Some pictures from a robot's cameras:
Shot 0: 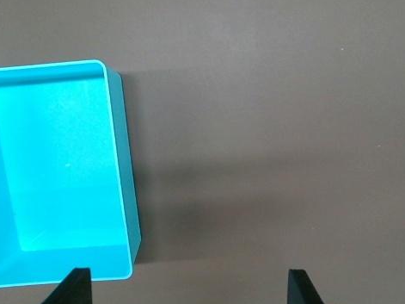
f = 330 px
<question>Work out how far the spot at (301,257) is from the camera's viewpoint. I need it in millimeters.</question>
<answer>Maybe 590 millimetres.</answer>
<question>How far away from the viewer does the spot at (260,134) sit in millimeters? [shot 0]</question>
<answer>It's 554 millimetres away.</answer>
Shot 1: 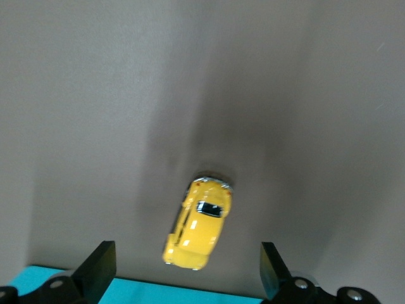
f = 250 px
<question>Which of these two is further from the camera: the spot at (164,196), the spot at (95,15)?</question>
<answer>The spot at (164,196) is further.</answer>
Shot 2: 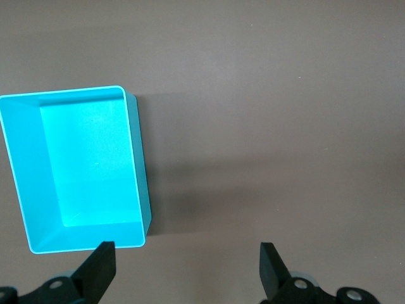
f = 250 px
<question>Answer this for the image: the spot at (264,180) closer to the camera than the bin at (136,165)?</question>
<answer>Nope.</answer>
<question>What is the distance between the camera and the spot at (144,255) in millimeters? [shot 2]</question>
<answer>The camera is 611 millimetres from the spot at (144,255).</answer>
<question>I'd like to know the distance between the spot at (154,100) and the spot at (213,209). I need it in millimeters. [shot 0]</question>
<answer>The distance is about 212 millimetres.</answer>
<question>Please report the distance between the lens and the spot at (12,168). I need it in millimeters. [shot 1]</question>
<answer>Close to 233 millimetres.</answer>
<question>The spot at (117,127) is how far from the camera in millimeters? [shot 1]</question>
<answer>I'd estimate 230 millimetres.</answer>
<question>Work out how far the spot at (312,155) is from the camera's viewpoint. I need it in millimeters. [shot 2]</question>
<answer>560 millimetres, roughly.</answer>
